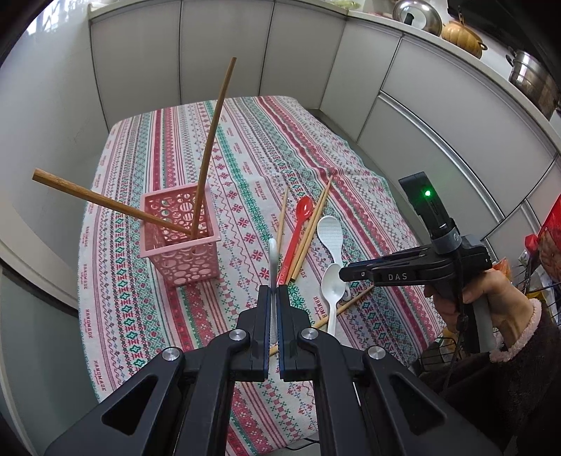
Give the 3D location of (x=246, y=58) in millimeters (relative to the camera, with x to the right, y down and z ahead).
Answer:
(-132, -843, 750)

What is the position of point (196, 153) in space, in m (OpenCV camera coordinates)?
(-0.163, -0.175, 0.405)

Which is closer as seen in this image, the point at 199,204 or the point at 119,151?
the point at 199,204

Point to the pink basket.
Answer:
(179, 239)

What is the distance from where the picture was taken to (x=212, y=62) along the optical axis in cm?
71.4

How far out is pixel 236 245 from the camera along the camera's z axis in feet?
0.991

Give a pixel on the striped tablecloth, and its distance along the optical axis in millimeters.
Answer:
(245, 140), 449 millimeters

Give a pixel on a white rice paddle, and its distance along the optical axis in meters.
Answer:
(272, 261), 0.118 meters

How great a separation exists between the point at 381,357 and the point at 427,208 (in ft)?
0.518

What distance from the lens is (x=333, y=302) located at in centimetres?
27.6

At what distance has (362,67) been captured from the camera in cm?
73.9

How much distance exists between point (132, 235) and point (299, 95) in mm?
1167

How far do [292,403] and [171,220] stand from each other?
265 millimetres

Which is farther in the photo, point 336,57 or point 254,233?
point 336,57

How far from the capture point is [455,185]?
21.94 inches

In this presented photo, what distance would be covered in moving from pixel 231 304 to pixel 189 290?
0.058 metres

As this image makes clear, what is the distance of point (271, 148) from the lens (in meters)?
0.447

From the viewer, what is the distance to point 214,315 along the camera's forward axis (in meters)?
0.246

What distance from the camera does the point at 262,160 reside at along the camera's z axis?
0.420 metres

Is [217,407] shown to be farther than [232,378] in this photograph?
No
